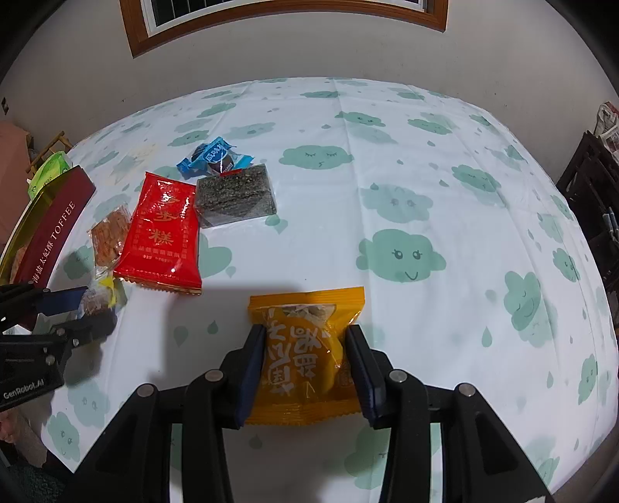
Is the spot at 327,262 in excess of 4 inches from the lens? Yes
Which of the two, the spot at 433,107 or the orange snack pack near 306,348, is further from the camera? The spot at 433,107 is farther.
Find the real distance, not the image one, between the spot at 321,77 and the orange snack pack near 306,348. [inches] Close to 21.1 inches.
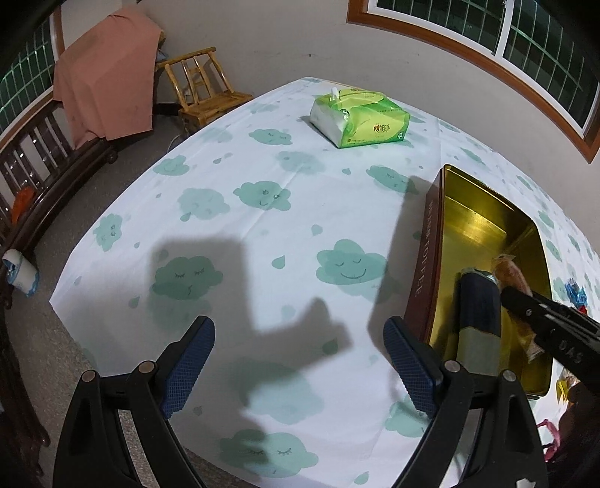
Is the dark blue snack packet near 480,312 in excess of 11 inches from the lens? No
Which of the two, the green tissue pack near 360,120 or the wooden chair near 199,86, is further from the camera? The wooden chair is farther.
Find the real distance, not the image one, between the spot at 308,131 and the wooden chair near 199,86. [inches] Close to 56.2 inches.
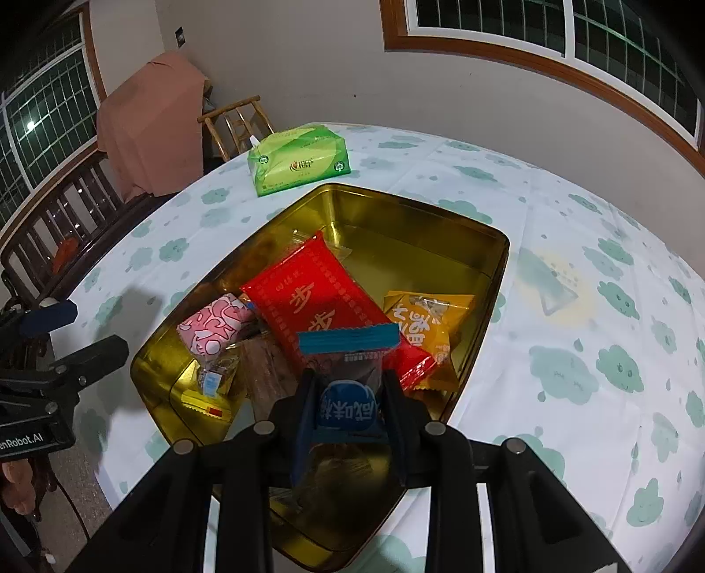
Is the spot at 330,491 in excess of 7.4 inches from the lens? No
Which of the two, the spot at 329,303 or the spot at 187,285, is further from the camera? The spot at 187,285 is farther.
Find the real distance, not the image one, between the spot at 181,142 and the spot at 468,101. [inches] Close to 70.7 inches.
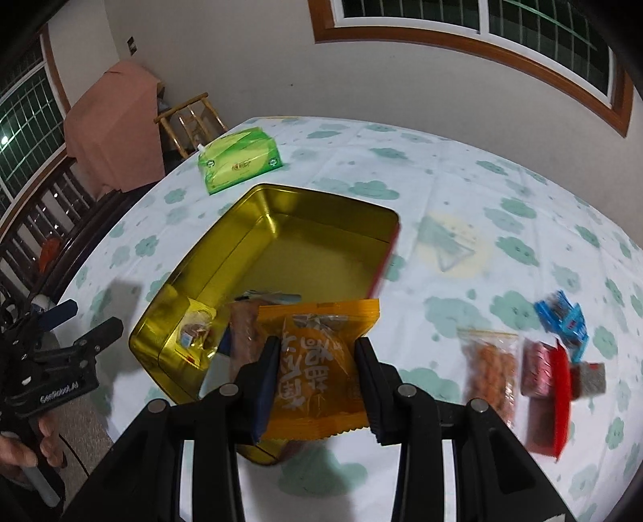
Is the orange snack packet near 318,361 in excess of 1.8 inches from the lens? Yes
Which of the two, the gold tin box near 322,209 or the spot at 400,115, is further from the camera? The spot at 400,115 is farther.
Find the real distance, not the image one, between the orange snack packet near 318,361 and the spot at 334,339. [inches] Close to 0.5 inches.
